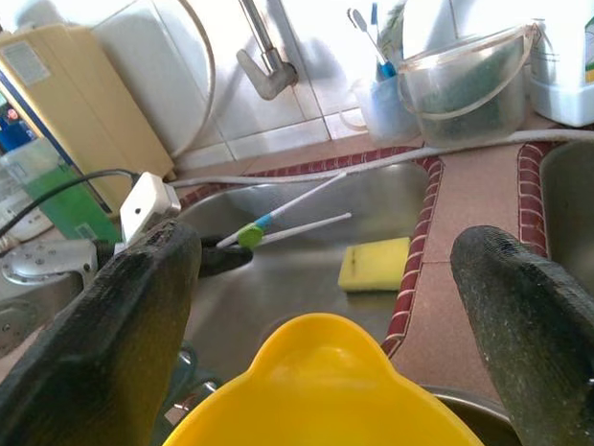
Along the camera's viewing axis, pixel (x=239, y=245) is 37.5 cm out.
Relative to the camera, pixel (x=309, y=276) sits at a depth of 56.7 cm.
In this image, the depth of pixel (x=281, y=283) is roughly 58.6 cm.
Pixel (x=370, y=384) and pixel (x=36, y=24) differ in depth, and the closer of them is pixel (x=370, y=384).
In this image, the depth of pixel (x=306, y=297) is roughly 53.9 cm.
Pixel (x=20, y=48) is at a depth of 49.1 cm.
